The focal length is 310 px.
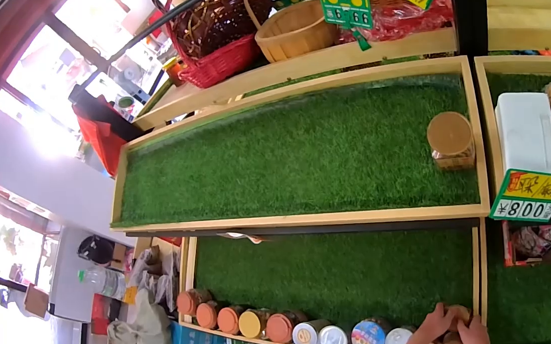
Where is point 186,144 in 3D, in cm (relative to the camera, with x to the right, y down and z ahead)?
(-27.9, -9.1, 92.9)

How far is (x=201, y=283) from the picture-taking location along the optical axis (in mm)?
1226

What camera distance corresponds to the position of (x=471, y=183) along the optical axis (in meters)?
0.479

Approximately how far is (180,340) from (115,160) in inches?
31.88

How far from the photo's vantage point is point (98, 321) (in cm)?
258.9

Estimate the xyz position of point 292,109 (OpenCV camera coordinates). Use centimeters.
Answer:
(3.7, -15.4, 74.3)

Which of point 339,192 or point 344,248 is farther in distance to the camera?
point 344,248

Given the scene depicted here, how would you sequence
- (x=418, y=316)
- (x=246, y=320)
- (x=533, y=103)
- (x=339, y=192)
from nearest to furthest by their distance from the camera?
(x=533, y=103) → (x=339, y=192) → (x=418, y=316) → (x=246, y=320)

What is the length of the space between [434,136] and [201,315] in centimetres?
98.1

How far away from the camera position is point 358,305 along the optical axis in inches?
34.64

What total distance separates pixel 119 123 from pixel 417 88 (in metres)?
1.144

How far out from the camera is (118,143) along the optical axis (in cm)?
110.2

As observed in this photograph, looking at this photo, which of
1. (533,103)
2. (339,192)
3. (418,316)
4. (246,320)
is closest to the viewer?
(533,103)

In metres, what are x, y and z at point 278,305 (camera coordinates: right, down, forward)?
(-0.002, 0.469, 1.018)

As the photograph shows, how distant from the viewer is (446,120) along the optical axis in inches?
16.29

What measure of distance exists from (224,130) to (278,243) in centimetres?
47.4

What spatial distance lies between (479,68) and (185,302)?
1.226 metres

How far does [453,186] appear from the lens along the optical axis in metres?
0.499

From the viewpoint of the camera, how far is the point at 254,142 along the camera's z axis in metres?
0.786

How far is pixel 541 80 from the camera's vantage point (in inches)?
17.30

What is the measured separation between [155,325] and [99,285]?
4.764ft

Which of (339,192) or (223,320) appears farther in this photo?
(223,320)
